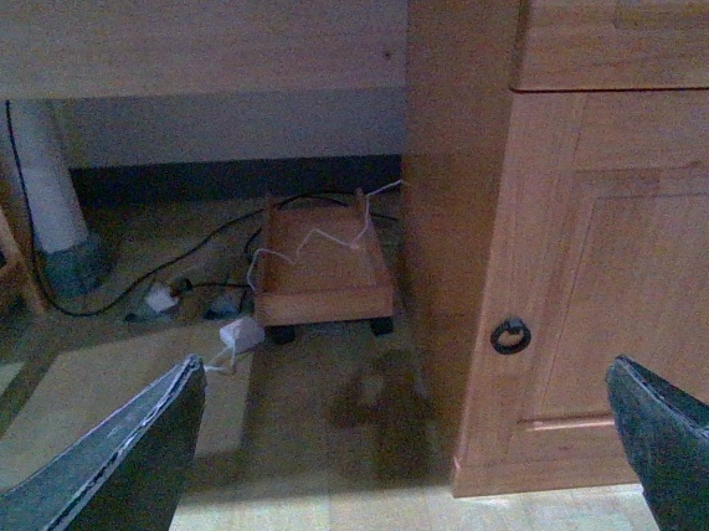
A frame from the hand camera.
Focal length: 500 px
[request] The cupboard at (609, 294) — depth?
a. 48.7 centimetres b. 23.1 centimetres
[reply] a
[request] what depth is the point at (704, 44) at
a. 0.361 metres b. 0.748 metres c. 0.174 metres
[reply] a
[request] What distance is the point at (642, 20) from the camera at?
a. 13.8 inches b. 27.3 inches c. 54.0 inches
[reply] a
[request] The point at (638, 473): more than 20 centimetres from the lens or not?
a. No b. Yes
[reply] a
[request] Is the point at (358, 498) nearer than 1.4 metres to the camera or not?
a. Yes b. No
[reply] a
